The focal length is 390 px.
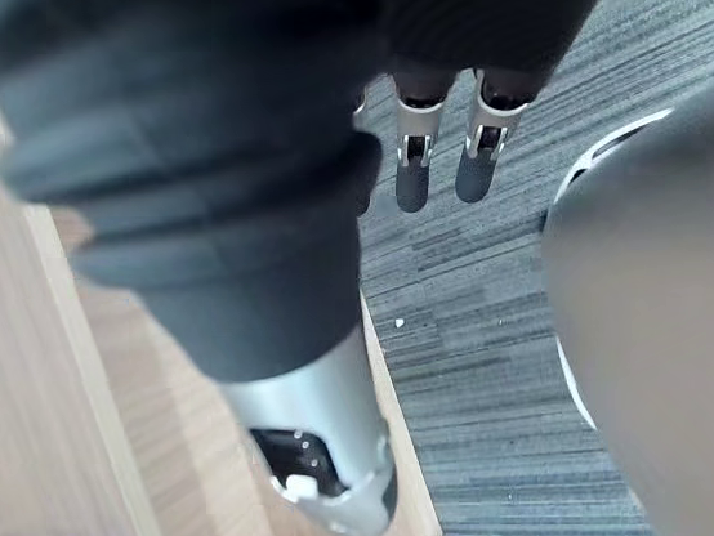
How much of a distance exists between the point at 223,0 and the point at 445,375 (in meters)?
0.671

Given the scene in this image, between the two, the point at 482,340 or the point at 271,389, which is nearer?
the point at 271,389

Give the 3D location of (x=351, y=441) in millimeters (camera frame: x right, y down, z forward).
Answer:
(-1, 30, 65)

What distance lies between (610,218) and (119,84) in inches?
5.20

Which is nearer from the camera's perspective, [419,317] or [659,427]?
[659,427]

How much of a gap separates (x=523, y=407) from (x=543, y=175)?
352mm

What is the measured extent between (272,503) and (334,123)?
898 mm

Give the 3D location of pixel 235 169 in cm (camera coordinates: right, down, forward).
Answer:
(-1.4, -1.1, 4.6)

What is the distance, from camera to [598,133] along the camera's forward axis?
51.4 cm

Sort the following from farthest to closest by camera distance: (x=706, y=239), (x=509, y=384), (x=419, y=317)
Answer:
(x=419, y=317)
(x=509, y=384)
(x=706, y=239)

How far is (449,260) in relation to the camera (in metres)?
0.629

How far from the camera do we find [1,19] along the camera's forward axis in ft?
0.130

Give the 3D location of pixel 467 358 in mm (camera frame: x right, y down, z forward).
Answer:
(181, 151, 634)

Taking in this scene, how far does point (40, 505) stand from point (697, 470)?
53.3 centimetres

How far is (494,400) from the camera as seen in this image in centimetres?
62.0

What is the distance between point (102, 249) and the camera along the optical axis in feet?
0.176

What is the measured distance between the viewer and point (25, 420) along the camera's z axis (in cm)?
37.2

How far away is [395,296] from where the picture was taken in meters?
0.683

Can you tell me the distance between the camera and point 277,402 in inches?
2.37

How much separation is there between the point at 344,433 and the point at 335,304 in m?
0.023

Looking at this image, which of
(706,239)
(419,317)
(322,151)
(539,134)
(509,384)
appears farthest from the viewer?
(419,317)

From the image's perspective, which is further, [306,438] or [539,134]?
[539,134]

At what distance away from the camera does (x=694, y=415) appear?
0.316 ft
